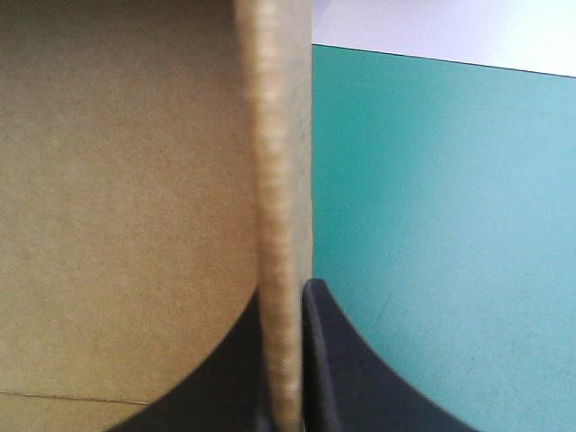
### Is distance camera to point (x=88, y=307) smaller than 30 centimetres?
yes

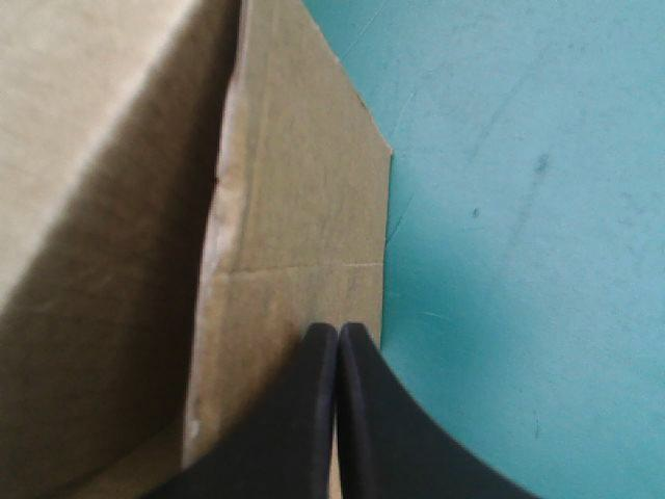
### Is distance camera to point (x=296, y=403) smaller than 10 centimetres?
yes

